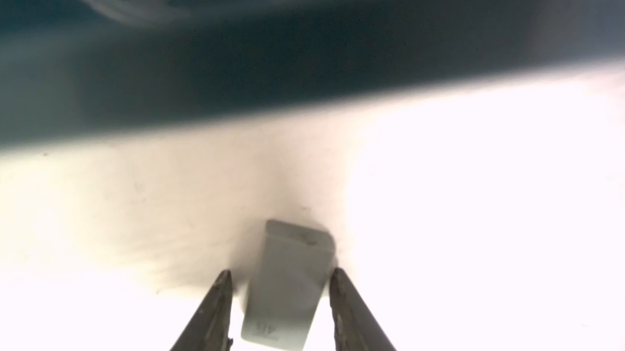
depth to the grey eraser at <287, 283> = 81 millimetres
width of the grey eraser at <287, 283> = 23 millimetres
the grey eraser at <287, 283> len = 43 millimetres
